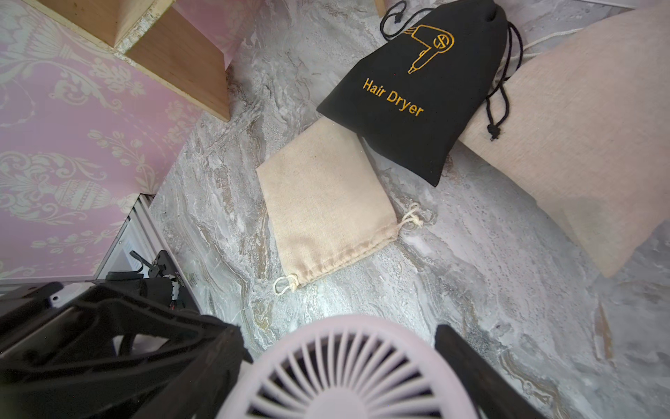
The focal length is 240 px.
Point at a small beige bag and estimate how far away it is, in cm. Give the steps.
Position in the image: (326, 206)
Edges: (284, 146), (354, 262)
Apparent size = √((354 - 284)² + (262 - 146)²) = 135 px
Physical size ≈ 24.4 cm
Distance = focal length × physical size / apparent size = 240 × 24.4 / 135 = 43.4 cm
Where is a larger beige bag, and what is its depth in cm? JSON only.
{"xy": [580, 145], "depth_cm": 21.3}
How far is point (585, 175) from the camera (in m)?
0.207
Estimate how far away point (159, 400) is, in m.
0.060
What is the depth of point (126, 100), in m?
0.541
